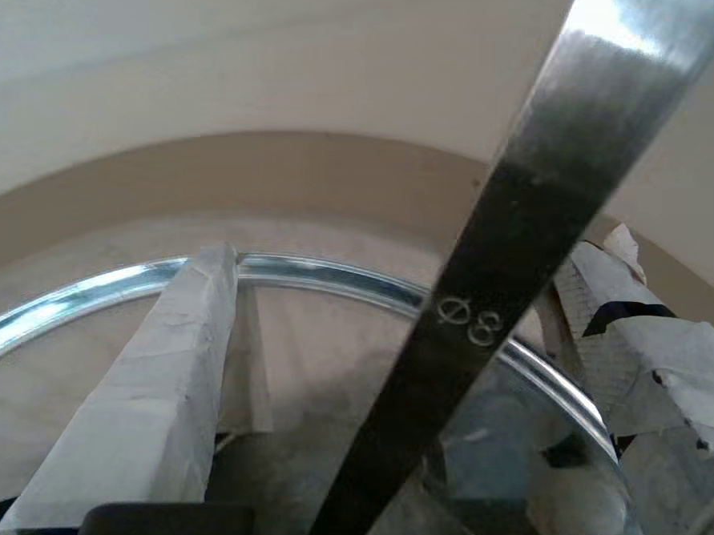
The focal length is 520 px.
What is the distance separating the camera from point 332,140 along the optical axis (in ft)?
0.485

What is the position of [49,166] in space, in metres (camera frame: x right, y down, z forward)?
(-0.088, -0.029, 0.147)

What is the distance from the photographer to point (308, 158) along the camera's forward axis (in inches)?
5.73

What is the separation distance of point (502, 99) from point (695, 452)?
11.3 centimetres

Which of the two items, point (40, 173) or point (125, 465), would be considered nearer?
point (125, 465)

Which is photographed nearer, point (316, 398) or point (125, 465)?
point (125, 465)

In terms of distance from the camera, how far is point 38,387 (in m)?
0.119

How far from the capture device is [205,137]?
14.9 cm

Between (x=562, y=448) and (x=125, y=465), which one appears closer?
(x=125, y=465)

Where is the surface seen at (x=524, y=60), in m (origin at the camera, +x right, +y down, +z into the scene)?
(0.052, -0.064, 0.159)

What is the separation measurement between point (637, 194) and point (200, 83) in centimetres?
13.0

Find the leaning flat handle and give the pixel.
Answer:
(522, 247)

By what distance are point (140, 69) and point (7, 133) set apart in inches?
1.68

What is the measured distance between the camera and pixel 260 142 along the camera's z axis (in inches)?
5.82

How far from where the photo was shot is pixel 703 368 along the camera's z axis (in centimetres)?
7.9

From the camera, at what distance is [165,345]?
8.8cm

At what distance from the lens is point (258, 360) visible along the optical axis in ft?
0.396

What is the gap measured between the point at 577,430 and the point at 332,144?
3.80 inches
